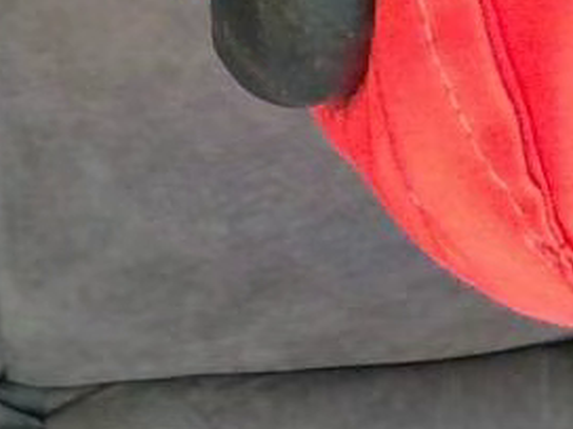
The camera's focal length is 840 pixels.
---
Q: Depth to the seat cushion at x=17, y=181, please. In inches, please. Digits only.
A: 18.7
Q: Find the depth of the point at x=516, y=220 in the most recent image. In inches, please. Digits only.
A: 2.4
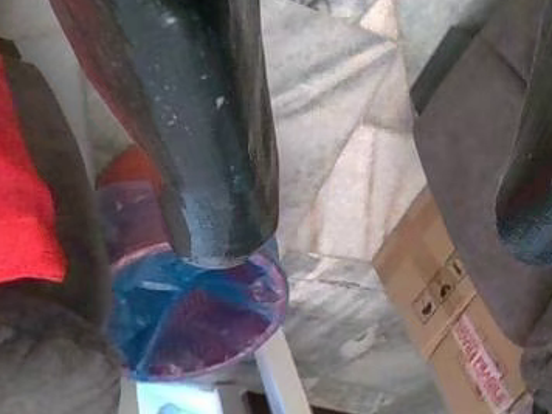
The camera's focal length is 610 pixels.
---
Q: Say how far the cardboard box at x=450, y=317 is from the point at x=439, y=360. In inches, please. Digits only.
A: 3.1
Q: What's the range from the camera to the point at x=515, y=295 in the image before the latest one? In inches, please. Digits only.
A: 2.7
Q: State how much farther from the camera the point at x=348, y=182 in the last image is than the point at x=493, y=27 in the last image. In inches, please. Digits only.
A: 10.5
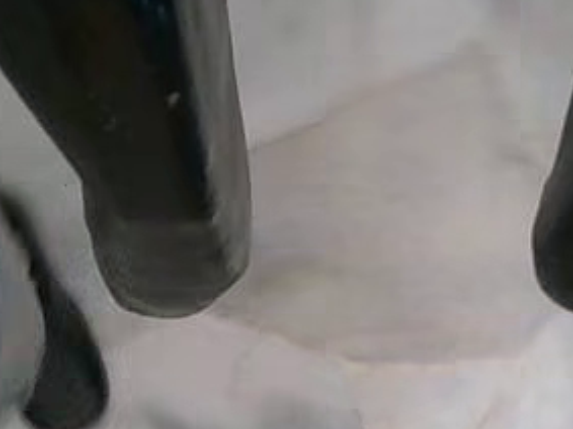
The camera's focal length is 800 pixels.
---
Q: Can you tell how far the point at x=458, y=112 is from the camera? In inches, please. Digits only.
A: 26.3
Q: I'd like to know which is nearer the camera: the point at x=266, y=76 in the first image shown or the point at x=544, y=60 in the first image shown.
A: point at x=544, y=60 in the first image shown
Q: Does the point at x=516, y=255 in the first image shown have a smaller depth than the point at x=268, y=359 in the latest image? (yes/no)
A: yes
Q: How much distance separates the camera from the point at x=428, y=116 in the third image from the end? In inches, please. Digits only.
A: 2.4
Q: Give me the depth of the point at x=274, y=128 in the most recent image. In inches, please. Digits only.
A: 25.2
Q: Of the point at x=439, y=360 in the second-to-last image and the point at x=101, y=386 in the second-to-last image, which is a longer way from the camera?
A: point at x=439, y=360 in the second-to-last image
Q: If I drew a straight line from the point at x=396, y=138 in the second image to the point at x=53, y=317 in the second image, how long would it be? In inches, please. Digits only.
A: 29.5
